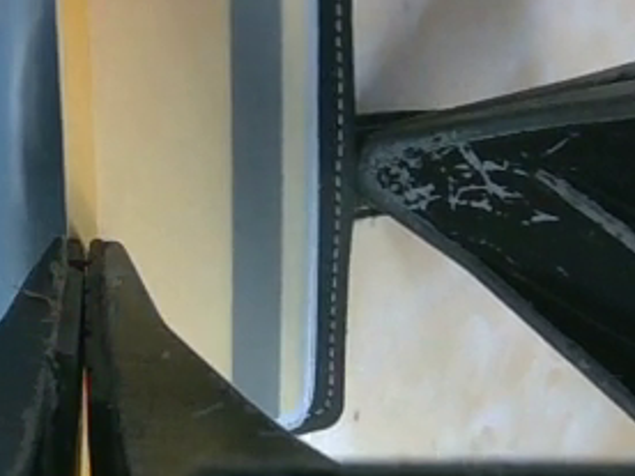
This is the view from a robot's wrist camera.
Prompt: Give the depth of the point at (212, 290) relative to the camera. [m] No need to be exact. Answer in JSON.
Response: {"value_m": 0.18}

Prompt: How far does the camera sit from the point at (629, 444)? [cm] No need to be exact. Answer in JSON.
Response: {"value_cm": 30}

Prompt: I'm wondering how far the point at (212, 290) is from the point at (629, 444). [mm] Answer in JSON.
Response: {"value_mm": 160}

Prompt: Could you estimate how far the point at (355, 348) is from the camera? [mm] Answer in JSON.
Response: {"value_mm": 222}

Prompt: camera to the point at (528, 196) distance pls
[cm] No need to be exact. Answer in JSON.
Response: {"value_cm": 18}

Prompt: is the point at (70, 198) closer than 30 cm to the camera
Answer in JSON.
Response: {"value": true}

